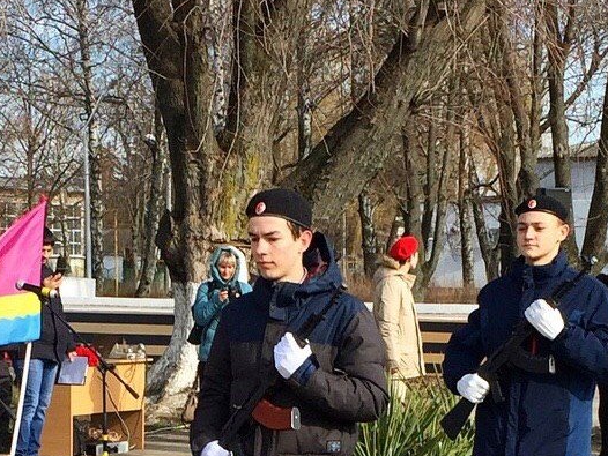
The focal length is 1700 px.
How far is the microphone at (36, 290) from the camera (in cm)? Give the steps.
Edges: (17, 282), (50, 295)
Actual size across the view ~ 16.6 cm
Apparent size = sqrt((50 - 17)**2 + (295 - 282)**2) = 35 px
Distance from the camera = focal length * actual size / apparent size = 1700 * 16.6 / 35 = 806.3 cm
